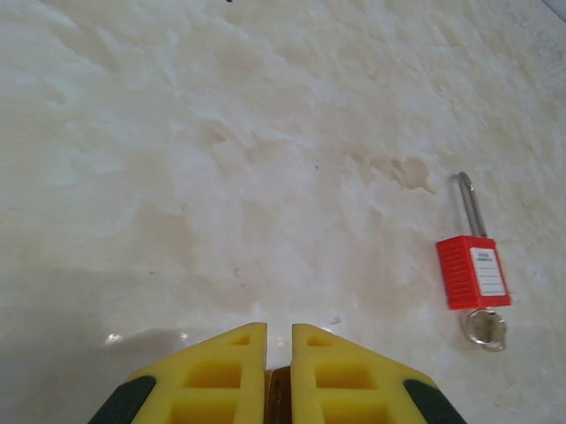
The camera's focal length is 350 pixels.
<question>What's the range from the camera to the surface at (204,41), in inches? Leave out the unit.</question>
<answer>7.3</answer>
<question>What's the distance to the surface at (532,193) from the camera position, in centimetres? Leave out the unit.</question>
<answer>33.9</answer>
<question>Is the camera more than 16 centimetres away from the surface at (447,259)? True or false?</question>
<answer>True.</answer>
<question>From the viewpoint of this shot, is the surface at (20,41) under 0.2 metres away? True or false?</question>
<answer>True.</answer>
